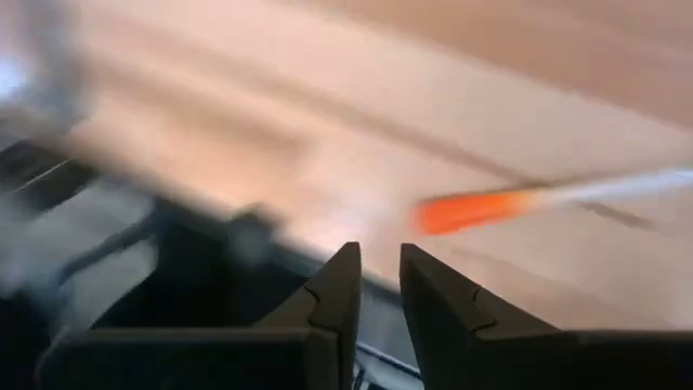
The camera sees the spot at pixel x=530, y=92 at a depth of 143 mm.
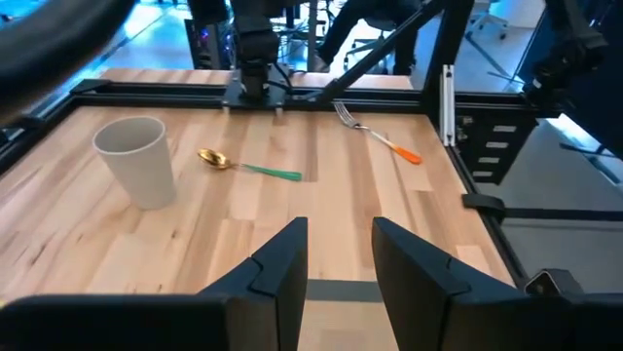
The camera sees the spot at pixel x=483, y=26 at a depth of 3964 mm.
